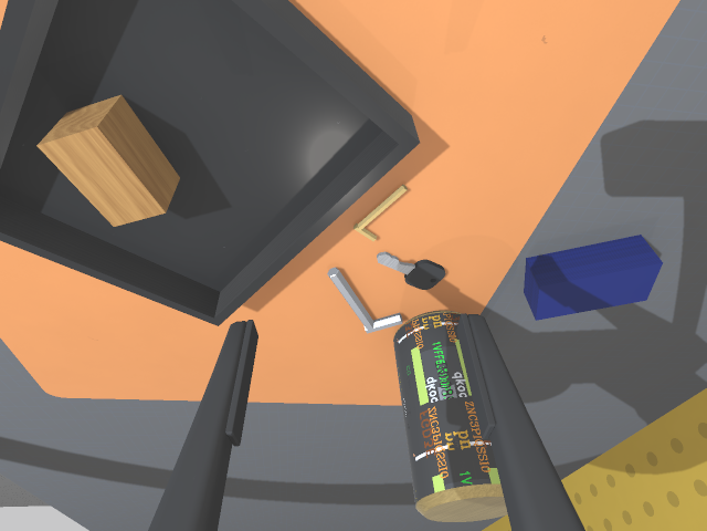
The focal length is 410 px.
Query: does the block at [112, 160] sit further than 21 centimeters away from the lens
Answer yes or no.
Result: no
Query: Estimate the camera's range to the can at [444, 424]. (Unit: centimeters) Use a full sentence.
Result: In this image, the depth of the can at [444, 424] is roughly 24.1 centimeters.
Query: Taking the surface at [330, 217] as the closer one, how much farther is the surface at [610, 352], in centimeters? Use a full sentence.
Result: The difference in camera distance, the surface at [610, 352] minus the surface at [330, 217], is 15.8 centimeters.
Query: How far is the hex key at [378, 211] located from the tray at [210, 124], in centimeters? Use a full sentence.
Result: Taking depth into account, the hex key at [378, 211] and the tray at [210, 124] are 9.4 centimeters apart.
